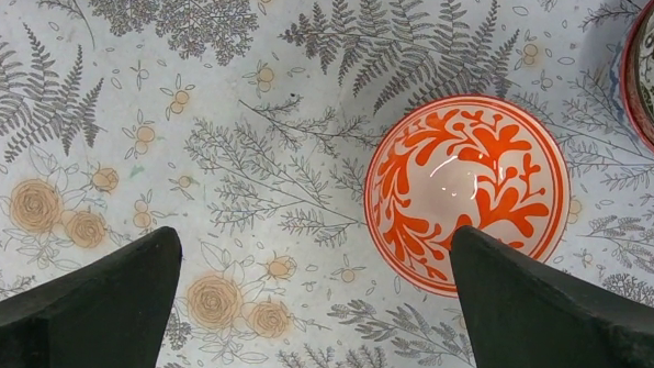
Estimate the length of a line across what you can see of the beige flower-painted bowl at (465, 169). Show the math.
Physical size ~ 11.5 cm
Edge pixels: (368, 229), (560, 153)
Apparent size = sqrt((560 - 368)**2 + (229 - 153)**2) = 206 px
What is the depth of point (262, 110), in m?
0.328
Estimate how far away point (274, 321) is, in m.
0.339
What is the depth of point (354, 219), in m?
0.330
